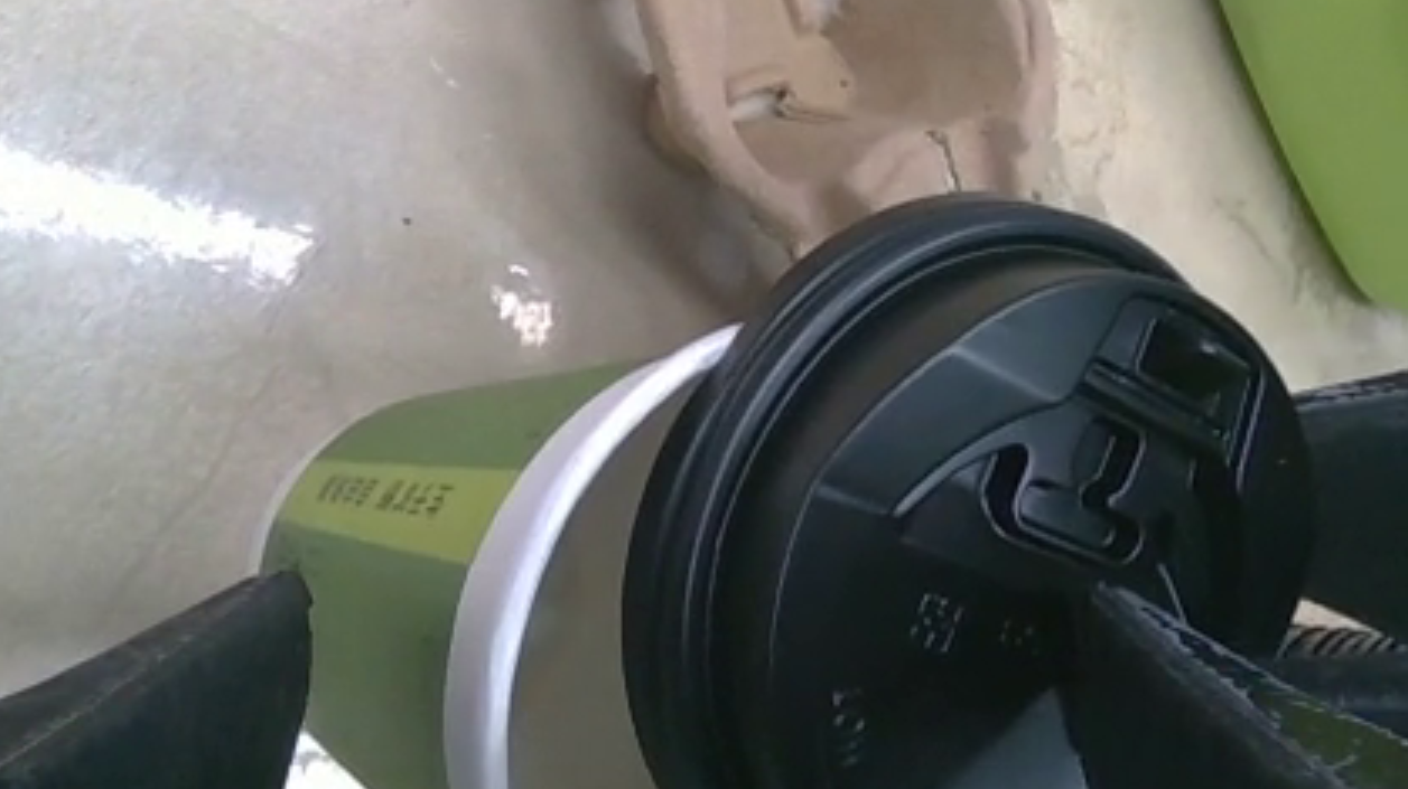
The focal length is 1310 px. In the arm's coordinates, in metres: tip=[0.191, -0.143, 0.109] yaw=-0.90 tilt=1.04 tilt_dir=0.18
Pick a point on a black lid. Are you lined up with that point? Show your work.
Black lid: pixel (979, 414)
Where the gripper would land if lowered straight down: (685, 616)
Offset right in the image ~ 0.013 m
Offset up in the image ~ 0.023 m
Image right, in the arm's axes = (cos(yaw), sin(yaw)) = (cos(-0.90), sin(-0.90)) = (0.622, -0.783)
Image up, in the arm's axes = (-sin(yaw), cos(yaw)) = (0.783, 0.622)
Move = offset right * image right + offset up * image up = 0.013 * (0.622, -0.783) + 0.023 * (0.783, 0.622) = (0.026, 0.004) m
Goal = tip + move = (0.191, -0.143) + (0.026, 0.004) = (0.217, -0.139) m
Length of the move = sqrt(0.026**2 + 0.004**2) = 0.026 m
Lined up (within 0.02 m)? 0.026 >= 0.02, so no
